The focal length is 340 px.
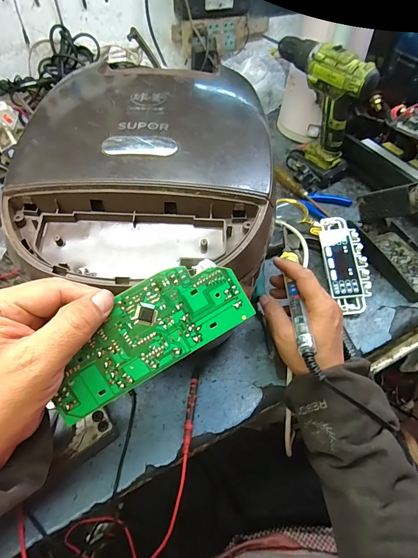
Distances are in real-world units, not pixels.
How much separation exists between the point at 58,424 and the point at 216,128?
33.3 centimetres

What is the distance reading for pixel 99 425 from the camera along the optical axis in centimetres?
35.7

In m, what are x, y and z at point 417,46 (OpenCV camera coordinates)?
(0.429, -0.478, 0.711)

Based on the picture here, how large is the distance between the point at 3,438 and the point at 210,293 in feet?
0.51

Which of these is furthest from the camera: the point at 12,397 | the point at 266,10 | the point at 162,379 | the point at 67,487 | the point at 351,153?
the point at 266,10

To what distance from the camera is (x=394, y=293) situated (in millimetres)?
529

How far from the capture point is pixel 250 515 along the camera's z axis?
1.696 ft

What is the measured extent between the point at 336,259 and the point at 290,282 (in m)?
0.14

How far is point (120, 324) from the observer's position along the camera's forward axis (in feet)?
0.81

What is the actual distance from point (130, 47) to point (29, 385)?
0.83 m

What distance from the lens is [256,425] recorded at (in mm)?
536

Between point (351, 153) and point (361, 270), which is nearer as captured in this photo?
point (361, 270)

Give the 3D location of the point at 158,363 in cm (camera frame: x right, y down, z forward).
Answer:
(-3.7, 6.1, 25.0)

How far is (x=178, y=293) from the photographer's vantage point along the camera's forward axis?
250mm

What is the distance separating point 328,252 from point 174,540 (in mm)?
456

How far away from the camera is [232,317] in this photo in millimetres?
256

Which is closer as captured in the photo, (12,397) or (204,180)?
(12,397)

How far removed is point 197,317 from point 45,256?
0.456 feet

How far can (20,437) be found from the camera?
0.22 meters

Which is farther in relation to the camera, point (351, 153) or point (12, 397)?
point (351, 153)

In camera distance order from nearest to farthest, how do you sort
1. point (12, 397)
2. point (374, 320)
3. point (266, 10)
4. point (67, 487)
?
1. point (12, 397)
2. point (67, 487)
3. point (374, 320)
4. point (266, 10)

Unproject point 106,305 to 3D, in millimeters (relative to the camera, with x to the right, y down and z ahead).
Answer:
(-69, 18, 235)

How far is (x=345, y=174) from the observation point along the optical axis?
2.347 feet
